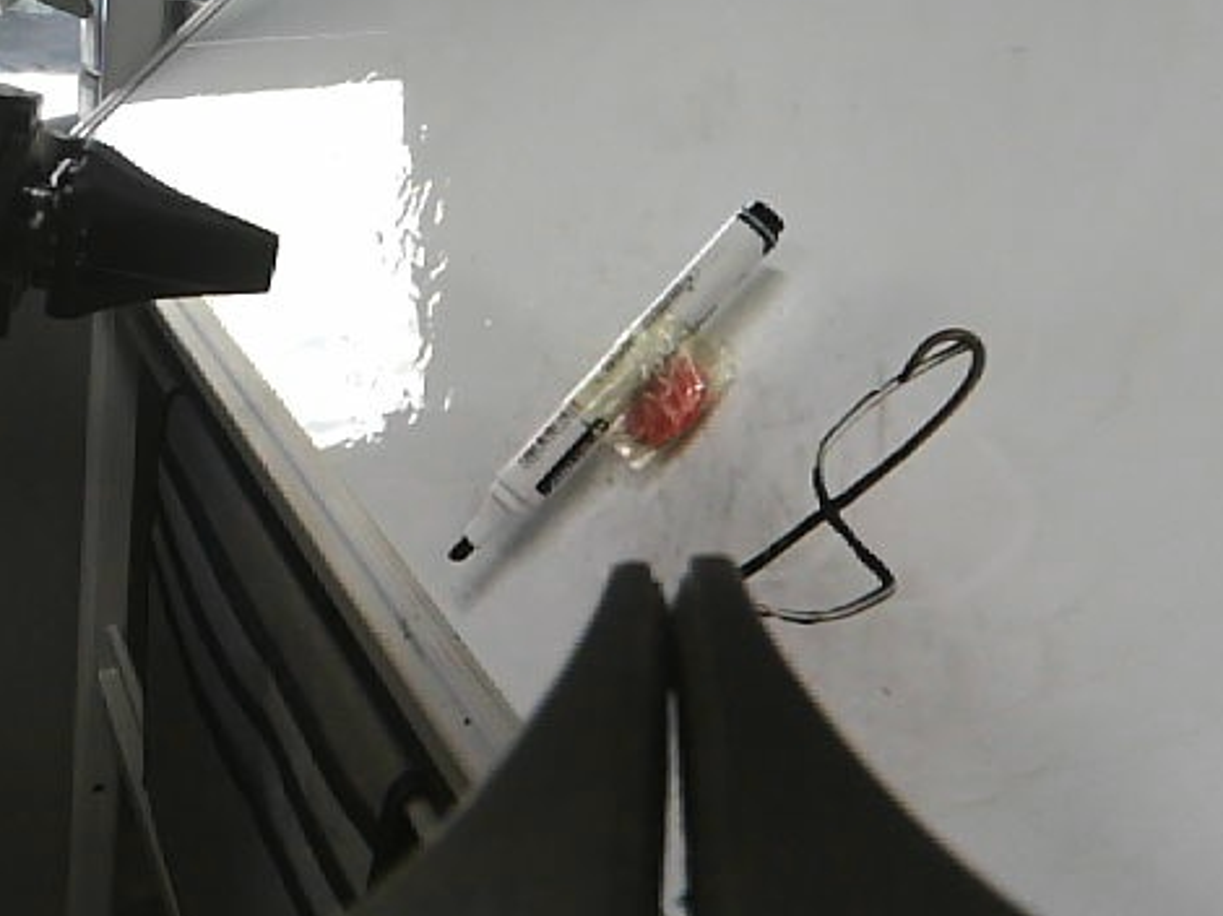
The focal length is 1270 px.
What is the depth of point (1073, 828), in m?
0.249
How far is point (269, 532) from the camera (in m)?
0.553
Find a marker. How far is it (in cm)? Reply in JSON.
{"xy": [737, 248], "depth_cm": 38.0}
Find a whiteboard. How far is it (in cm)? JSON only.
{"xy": [1083, 27], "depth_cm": 39.2}
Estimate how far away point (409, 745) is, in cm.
41.9
